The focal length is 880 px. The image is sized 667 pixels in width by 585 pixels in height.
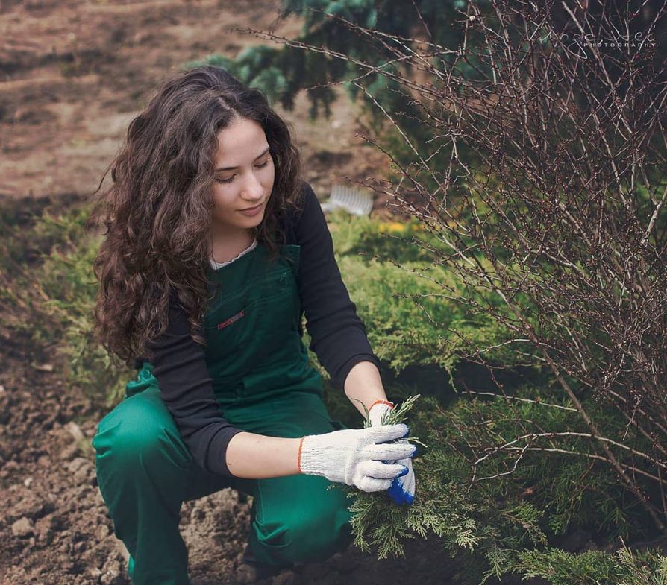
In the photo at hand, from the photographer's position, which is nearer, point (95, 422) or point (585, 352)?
point (585, 352)

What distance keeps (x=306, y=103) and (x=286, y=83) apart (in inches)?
53.8

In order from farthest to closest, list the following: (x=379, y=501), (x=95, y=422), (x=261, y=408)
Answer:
(x=95, y=422) > (x=261, y=408) > (x=379, y=501)

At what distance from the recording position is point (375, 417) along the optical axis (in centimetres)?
221

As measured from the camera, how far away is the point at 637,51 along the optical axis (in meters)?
2.18

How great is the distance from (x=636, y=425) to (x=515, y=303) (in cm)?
63

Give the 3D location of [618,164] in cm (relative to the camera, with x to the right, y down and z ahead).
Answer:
(74, -33, 228)

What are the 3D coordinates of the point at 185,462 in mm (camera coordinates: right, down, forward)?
(-408, 469, 2420)

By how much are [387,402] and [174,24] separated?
4.70 meters

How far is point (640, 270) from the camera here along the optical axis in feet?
7.49

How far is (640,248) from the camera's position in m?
2.18

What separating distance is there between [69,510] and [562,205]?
200cm

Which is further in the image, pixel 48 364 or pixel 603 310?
pixel 48 364

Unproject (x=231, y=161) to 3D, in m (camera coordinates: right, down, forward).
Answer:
(-0.26, -0.33, 2.22)

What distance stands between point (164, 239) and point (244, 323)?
0.37 m

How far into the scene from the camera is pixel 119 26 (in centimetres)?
632

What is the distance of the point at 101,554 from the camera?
292 cm

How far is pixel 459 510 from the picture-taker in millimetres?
2273

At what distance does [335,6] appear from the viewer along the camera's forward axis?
136 inches

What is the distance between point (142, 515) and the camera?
243 centimetres

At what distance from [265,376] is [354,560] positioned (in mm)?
618

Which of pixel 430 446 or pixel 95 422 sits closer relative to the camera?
pixel 430 446

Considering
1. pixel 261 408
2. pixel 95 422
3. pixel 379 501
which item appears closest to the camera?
pixel 379 501
